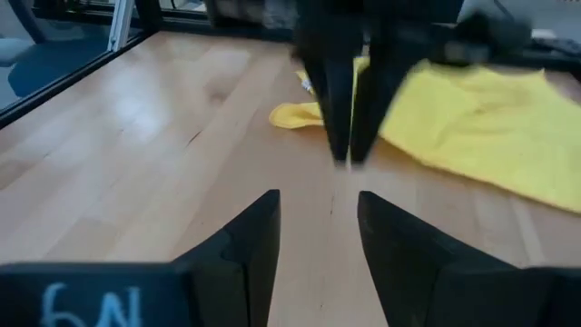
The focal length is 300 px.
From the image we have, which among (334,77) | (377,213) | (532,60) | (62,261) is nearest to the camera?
(377,213)

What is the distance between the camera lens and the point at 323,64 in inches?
6.64

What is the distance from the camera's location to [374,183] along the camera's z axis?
0.290m

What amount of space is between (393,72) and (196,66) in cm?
41.7

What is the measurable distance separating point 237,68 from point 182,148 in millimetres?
213

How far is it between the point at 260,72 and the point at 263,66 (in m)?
0.020

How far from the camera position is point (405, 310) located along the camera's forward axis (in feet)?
0.232

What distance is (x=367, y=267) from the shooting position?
22.5 centimetres

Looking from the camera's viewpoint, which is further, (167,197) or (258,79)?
(258,79)

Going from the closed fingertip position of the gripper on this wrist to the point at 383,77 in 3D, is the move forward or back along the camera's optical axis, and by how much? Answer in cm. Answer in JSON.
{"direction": "forward", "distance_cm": 6.0}

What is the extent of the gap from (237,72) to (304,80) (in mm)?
116

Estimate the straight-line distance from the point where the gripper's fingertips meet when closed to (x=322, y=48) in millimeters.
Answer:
99

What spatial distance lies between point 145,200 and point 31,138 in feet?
0.689

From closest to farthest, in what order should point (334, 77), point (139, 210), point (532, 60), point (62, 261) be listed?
point (334, 77) → point (62, 261) → point (139, 210) → point (532, 60)

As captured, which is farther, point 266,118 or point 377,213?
point 266,118

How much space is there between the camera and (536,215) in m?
0.257

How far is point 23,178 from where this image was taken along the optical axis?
0.310 metres

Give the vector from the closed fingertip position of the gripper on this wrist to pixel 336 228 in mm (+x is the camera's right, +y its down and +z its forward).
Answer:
(29, 38, 144)

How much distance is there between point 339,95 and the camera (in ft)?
0.560

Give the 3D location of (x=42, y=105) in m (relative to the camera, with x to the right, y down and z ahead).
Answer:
(-0.360, -0.083, 0.421)

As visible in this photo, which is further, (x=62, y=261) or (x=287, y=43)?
(x=287, y=43)

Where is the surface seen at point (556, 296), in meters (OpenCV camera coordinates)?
(0.032, 0.016, 0.035)

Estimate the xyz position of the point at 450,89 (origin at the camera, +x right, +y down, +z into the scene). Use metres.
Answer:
(0.211, -0.097, 0.385)

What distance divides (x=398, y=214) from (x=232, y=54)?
20.28 inches

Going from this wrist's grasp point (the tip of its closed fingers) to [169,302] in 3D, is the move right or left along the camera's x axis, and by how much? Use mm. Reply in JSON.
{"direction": "left", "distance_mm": 25}

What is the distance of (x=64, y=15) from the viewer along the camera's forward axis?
66.5 centimetres

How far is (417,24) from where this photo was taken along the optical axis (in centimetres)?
17.1
